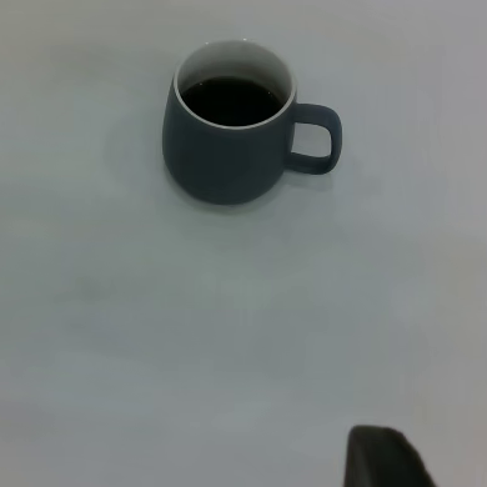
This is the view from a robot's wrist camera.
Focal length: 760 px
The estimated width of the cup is 4.0 in.
